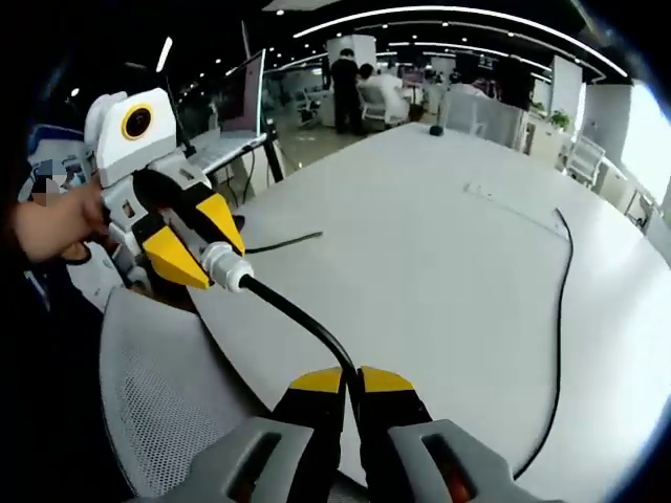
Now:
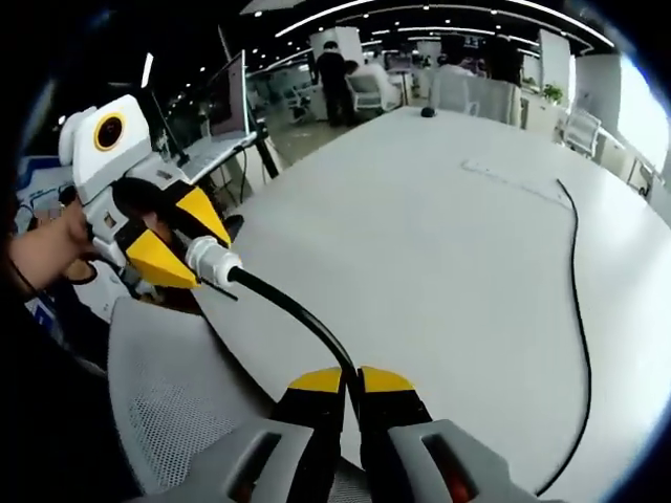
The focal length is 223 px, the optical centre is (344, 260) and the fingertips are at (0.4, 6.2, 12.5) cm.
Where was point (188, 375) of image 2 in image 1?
[179, 372]
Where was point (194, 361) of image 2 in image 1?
[186, 359]
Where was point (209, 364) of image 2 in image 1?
[200, 362]
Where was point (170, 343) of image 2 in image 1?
[163, 338]
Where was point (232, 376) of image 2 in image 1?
[222, 376]
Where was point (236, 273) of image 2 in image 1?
[247, 280]
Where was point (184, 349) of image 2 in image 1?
[176, 346]
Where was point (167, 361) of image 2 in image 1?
[160, 357]
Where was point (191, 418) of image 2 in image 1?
[181, 416]
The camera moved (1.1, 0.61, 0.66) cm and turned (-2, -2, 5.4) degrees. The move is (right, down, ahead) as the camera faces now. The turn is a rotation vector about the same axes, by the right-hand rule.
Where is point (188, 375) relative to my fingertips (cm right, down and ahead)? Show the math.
Same point in image 1: (179, 372)
Lens distortion: large, but it mostly cancels out here
Corrected for the turn = (179, 372) rotated by (2, 2, -5.4) degrees = (204, 374)
Parallax in x = 204 - 188 = 16 px
Pixels from centre = 204 - 344 = -140 px
Depth = (focal length * move right - pixels from centre * move ahead) / parallax = (223 * 1.1 - (-140) * 0.66) / 16 = (245.3 - (-92.4)) / 16 = 337.7 / 16 = 21.1 cm
Right of the camera ≈ -20.8 cm
Down from the camera ≈ 15.3 cm
Offset = (right, down, depth) - fingertips = (-20.8, 15.3, 21.1) - (0.4, 6.2, 12.5) = (-21.2, 9.1, 8.6) cm
Between the fingers? no
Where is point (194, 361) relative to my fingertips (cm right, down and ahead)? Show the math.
Same point in image 1: (186, 359)
Lens distortion: large, but it mostly cancels out here
Corrected for the turn = (186, 359) rotated by (2, 2, -5.4) degrees = (209, 361)
Parallax in x = 209 - 194 = 15 px
Pixels from centre = 209 - 344 = -135 px
Depth = (focal length * move right - pixels from centre * move ahead) / parallax = (223 * 1.1 - (-135) * 0.66) / 15 = (245.3 - (-89.1)) / 15 = 334.4 / 15 = 22.3 cm
Right of the camera ≈ -19.9 cm
Down from the camera ≈ 13.3 cm
Offset = (right, down, depth) - fingertips = (-19.9, 13.3, 22.3) - (0.4, 6.2, 12.5) = (-20.3, 7.1, 9.8) cm
Between the fingers? no
